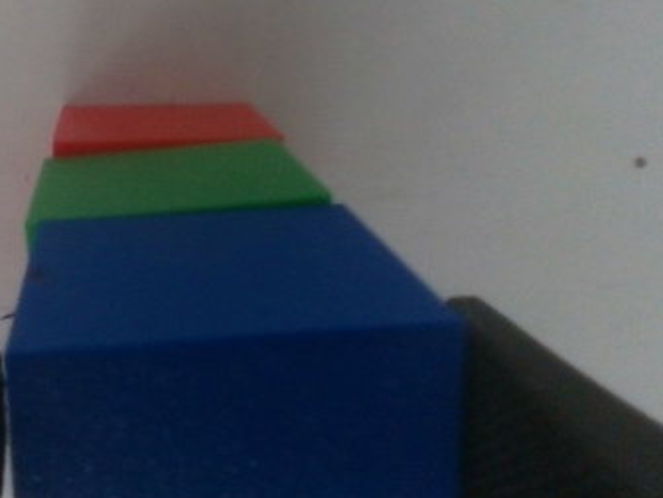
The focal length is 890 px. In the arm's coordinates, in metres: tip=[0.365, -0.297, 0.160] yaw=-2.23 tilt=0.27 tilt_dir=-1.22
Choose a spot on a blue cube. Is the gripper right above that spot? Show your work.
Blue cube: pixel (231, 374)
Going straight down, the gripper lands at: (239, 367)
Error right in the image ≈ -0.002 m
Error up in the image ≈ 0.001 m
Image right, in the arm's axes = (cos(yaw), sin(yaw)) = (cos(-2.23), sin(-2.23)) = (-0.612, -0.790)
Image up, in the arm's axes = (-sin(yaw), cos(yaw)) = (0.790, -0.612)
Move = error right · image right + error up · image up = -0.002 · (-0.612, -0.790) + 0.001 · (0.790, -0.612) = (0.002, 0.001) m
Goal = tip + move = (0.365, -0.297) + (0.002, 0.001) = (0.367, -0.296) m
Length of the move = √(0.002² + 0.001²) = 0.002 m
Lined up (within 0.02 m)? 0.002 < 0.02, so yes
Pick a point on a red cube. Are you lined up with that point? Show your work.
Red cube: pixel (160, 123)
Going straight down, the gripper lands at: (239, 367)
Error right in the image ≈ 0.001 m
Error up in the image ≈ 0.020 m
Image right, in the arm's axes = (cos(yaw), sin(yaw)) = (cos(-2.23), sin(-2.23)) = (-0.612, -0.790)
Image up, in the arm's axes = (-sin(yaw), cos(yaw)) = (0.790, -0.612)
Move = error right · image right + error up · image up = 0.001 · (-0.612, -0.790) + 0.020 · (0.790, -0.612) = (0.015, -0.013) m
Goal = tip + move = (0.365, -0.297) + (0.015, -0.013) = (0.380, -0.310) m
Length of the move = √(0.015² + (-0.013)²) = 0.01985 m
Lined up (within 0.02 m)? 0.01985 < 0.02, so yes
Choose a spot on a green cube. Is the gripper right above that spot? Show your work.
Green cube: pixel (160, 184)
Going straight down, the gripper lands at: (239, 367)
Error right in the image ≈ -0.003 m
Error up in the image ≈ 0.013 m
Image right, in the arm's axes = (cos(yaw), sin(yaw)) = (cos(-2.23), sin(-2.23)) = (-0.612, -0.790)
Image up, in the arm's axes = (-sin(yaw), cos(yaw)) = (0.790, -0.612)
Move = error right · image right + error up · image up = -0.003 · (-0.612, -0.790) + 0.013 · (0.790, -0.612) = (0.012, -0.006) m
Goal = tip + move = (0.365, -0.297) + (0.012, -0.006) = (0.377, -0.303) m
Length of the move = √(0.012² + (-0.006)²) = 0.013 m
Lined up (within 0.02 m)? 0.013 < 0.02, so yes
